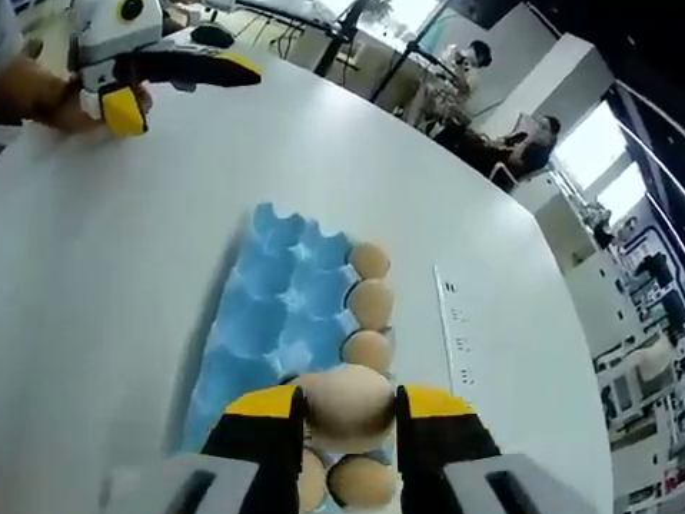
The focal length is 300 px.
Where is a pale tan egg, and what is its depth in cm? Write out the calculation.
Position in the image: (369, 301)
Opposite edges: (348, 304), (392, 304)
Apparent size = 392 - 348 = 44 px
Physical size: about 3.7 cm
Depth = focal length * physical size / apparent size = 300 * 3.7 / 44 = 25.2 cm
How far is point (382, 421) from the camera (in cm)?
9.8
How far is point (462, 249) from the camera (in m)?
0.484
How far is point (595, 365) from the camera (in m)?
1.464
